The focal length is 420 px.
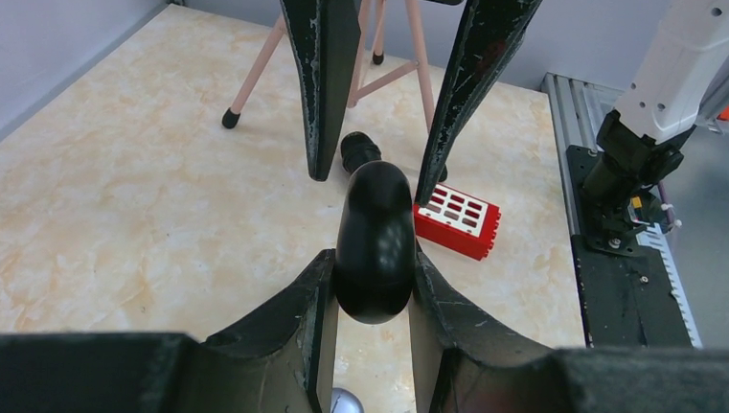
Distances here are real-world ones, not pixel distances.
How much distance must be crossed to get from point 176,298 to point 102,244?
105 millimetres

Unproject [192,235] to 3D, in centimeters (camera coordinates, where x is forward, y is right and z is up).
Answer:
(45.0, -18.6, -3.1)

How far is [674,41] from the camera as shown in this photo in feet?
1.215

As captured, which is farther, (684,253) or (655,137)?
(684,253)

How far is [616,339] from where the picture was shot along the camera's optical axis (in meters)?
0.432

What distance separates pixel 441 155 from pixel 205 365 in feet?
0.352

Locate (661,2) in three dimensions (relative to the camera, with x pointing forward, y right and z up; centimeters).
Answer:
(65.1, 47.7, 32.8)

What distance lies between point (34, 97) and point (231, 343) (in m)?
0.666

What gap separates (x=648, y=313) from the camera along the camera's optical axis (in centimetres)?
45.4

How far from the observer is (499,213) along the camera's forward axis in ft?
1.625

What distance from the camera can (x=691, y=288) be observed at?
48.9 cm

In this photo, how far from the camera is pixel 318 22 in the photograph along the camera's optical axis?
4.68 inches

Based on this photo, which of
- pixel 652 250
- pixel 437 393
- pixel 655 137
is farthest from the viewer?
pixel 652 250

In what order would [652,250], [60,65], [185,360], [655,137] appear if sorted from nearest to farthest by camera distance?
[185,360], [655,137], [652,250], [60,65]

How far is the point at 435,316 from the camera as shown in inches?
3.44

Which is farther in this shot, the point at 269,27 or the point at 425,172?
the point at 269,27

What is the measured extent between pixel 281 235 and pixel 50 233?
0.235 m

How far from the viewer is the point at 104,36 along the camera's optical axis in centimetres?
65.9

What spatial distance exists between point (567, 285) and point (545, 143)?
0.258m

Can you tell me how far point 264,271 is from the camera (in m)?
0.434

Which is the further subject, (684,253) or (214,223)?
(684,253)

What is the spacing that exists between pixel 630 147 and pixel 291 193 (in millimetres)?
399

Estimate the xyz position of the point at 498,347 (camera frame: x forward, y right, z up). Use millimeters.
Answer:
(69, 23, -24)
